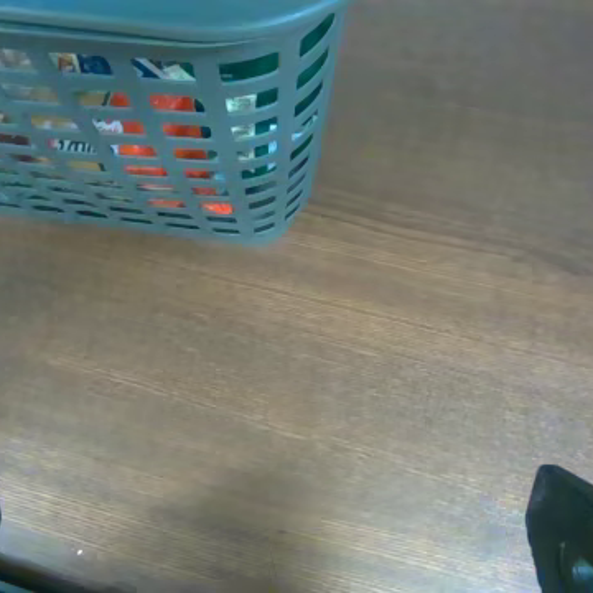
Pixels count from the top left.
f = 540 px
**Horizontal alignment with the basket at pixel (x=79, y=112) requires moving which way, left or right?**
left

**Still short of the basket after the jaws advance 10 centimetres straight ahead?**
Yes.

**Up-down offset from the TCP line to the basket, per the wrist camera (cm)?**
up 4.4

